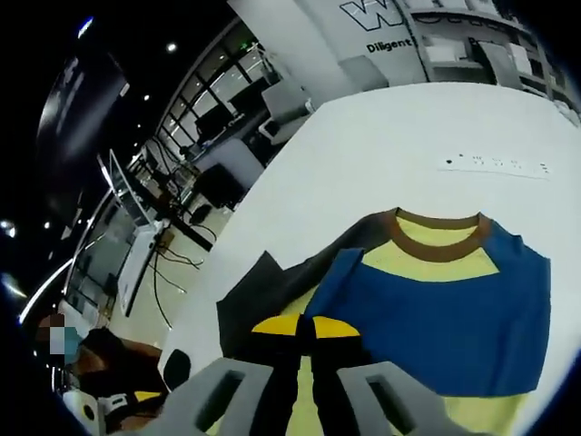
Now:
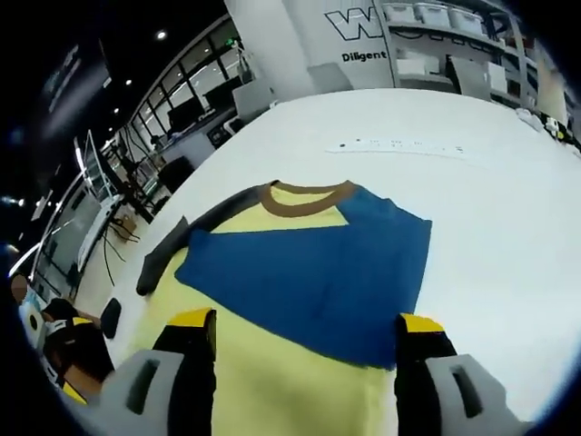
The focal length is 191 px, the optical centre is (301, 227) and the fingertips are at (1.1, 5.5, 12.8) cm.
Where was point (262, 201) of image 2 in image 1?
[393, 237]
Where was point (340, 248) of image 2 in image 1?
[501, 302]
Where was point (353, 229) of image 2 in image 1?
[505, 277]
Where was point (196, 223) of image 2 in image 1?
[311, 267]
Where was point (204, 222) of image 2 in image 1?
[320, 265]
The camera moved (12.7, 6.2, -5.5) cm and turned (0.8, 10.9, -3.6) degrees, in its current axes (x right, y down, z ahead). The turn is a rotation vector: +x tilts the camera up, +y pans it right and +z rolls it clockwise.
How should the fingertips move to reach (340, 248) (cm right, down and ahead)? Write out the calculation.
Match in image 1: (501, 302)
Lens distortion: too large to triangulate
Estimated depth ≈ 18.9 cm
Right of the camera ≈ 4.0 cm
Down from the camera ≈ 2.2 cm
From the fingertips = (right, down, depth) − fingertips = (4.0, 2.2, 18.9) − (1.1, 5.5, 12.8) = (2.9, -3.3, 6.1) cm
Between the fingers? no
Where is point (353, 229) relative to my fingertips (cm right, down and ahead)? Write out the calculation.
Match in image 1: (505, 277)
Lens distortion: too large to triangulate
Estimated depth ≈ 20.0 cm
Right of the camera ≈ 5.6 cm
Down from the camera ≈ 0.2 cm
From the fingertips = (right, down, depth) − fingertips = (5.6, 0.2, 20.0) − (1.1, 5.5, 12.8) = (4.5, -5.3, 7.2) cm
Between the fingers? no
